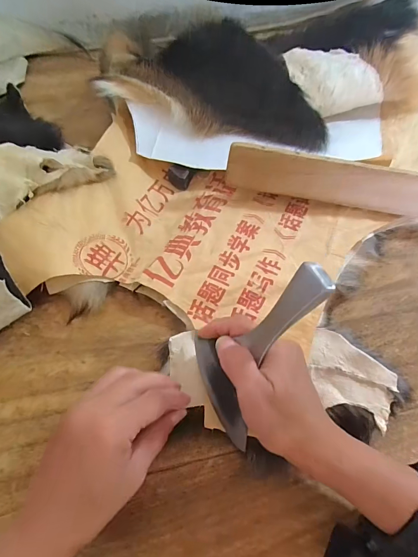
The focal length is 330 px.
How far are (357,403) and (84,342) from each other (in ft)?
0.812

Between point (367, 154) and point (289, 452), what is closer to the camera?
point (289, 452)

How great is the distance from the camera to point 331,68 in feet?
1.324

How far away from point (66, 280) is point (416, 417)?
13.47 inches

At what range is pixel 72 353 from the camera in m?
0.304

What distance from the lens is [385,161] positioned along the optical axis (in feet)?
1.153

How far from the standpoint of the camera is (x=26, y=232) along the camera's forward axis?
0.311 meters

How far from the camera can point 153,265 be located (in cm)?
32.2

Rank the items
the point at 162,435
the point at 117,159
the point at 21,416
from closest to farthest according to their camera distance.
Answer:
the point at 162,435
the point at 21,416
the point at 117,159

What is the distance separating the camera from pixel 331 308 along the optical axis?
1.076 ft

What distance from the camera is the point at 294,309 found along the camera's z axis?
0.206 m

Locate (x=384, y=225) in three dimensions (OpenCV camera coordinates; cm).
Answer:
(19.2, -5.8, 36.1)

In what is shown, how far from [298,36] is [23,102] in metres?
0.380

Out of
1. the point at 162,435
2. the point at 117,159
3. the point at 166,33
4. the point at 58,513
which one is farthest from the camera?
the point at 166,33

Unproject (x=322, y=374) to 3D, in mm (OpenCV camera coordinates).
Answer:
(101, 85, 294)

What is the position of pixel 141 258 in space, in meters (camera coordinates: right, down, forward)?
(-0.069, -0.021, 0.337)

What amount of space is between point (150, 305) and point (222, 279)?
0.247 ft

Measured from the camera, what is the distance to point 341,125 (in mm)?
425

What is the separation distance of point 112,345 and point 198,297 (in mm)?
91

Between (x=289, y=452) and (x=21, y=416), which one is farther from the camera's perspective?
(x=21, y=416)

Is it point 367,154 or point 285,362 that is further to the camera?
point 367,154

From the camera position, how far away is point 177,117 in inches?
15.44

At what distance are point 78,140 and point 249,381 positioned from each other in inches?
14.92
